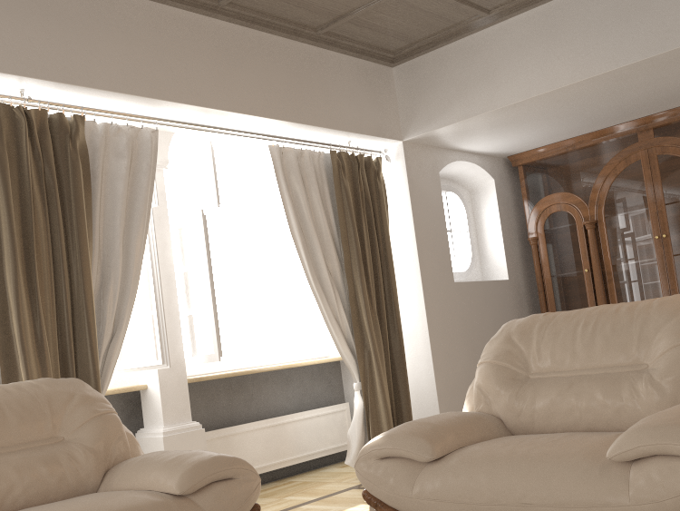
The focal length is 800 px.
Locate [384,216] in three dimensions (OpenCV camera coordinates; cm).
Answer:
(32, -28, 574)

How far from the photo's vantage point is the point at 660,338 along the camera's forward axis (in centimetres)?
274

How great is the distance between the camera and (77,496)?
2.92 metres

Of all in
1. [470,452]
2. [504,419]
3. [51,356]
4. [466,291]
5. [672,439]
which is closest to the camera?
[672,439]

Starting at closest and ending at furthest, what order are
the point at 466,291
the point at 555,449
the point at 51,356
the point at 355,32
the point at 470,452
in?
the point at 555,449, the point at 470,452, the point at 51,356, the point at 355,32, the point at 466,291

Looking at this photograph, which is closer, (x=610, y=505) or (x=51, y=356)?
(x=610, y=505)

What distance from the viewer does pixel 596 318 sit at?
299 cm

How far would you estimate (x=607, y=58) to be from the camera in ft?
16.0

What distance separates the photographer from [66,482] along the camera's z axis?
2.87 m

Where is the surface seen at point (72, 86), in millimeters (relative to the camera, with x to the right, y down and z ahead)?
(-1309, -825, 4004)

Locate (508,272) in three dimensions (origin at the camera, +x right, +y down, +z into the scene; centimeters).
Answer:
(141, 14, 670)

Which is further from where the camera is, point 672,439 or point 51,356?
point 51,356

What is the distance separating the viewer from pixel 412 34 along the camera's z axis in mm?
5498

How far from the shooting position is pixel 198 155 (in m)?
5.10

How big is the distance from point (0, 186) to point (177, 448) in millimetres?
1799

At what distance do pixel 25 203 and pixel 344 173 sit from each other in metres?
2.29

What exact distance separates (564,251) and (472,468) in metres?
4.36

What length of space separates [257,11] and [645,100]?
2768 millimetres

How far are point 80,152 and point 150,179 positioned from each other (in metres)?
0.46

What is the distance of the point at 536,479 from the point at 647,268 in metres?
4.20

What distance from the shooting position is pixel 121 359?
4656 millimetres

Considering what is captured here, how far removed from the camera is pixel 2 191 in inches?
146

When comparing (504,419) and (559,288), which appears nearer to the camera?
(504,419)
